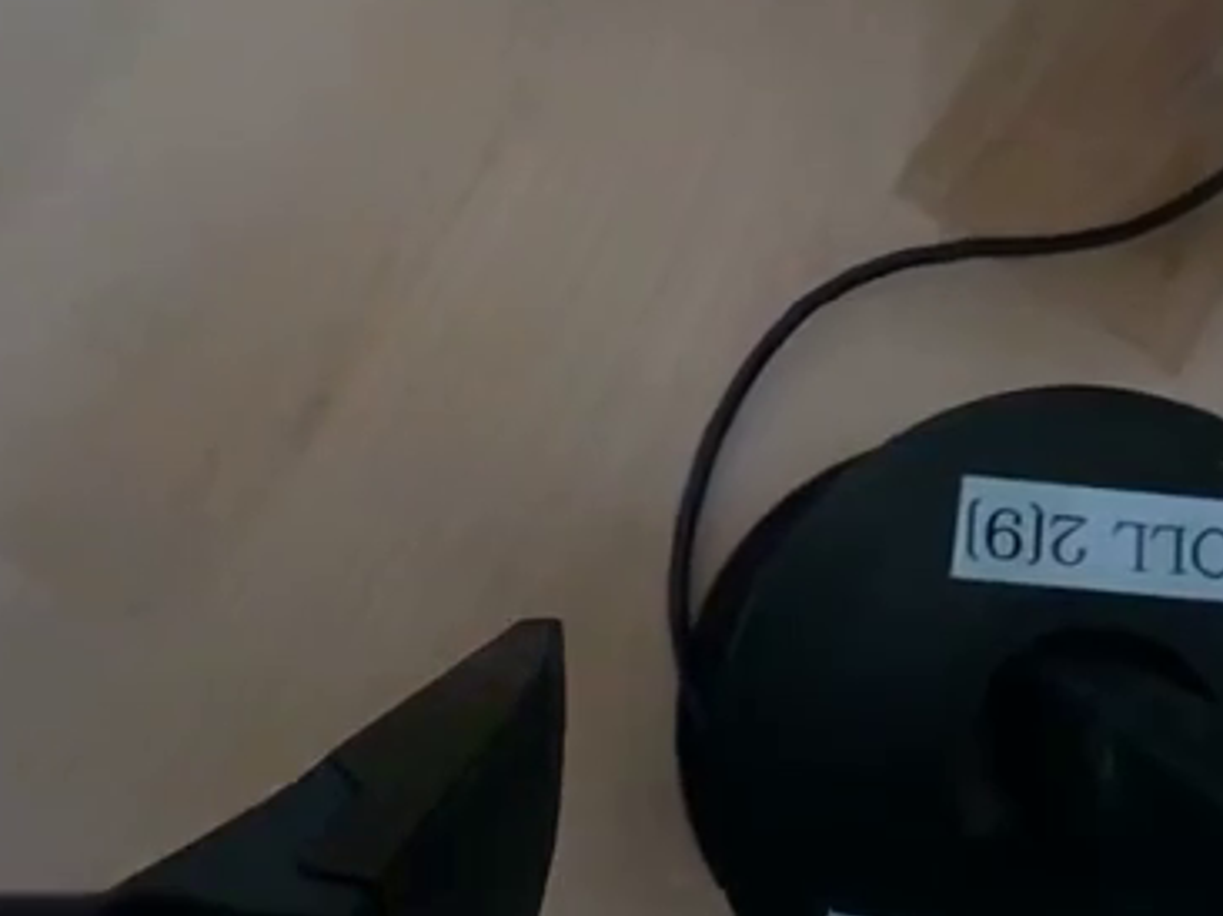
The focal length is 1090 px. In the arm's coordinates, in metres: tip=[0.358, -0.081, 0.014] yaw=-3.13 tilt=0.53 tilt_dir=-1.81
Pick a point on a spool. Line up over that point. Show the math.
Spool: pixel (1070, 676)
Going straight down, the gripper lands at: (778, 673)
Gap right in the image ≈ 0.020 m
Gap up in the image ≈ 0.000 m
Image right, in the arm's axes = (cos(yaw), sin(yaw)) = (cos(-3.13), sin(-3.13)) = (-1.000, -0.012)
Image up, in the arm's axes = (-sin(yaw), cos(yaw)) = (0.012, -1.000)
Move = gap right · image right + gap up · image up = 0.020 · (-1.000, -0.012) + 0.000 · (0.012, -1.000) = (-0.020, 0.000) m
New position = tip + move = (0.358, -0.081) + (-0.020, 0.000) = (0.338, -0.081) m
Length of the move = √((-0.020)² + 0.000²) = 0.02000 m
Lined up before the move (within 0.02 m)? 0.02000 ≥ 0.02, so no
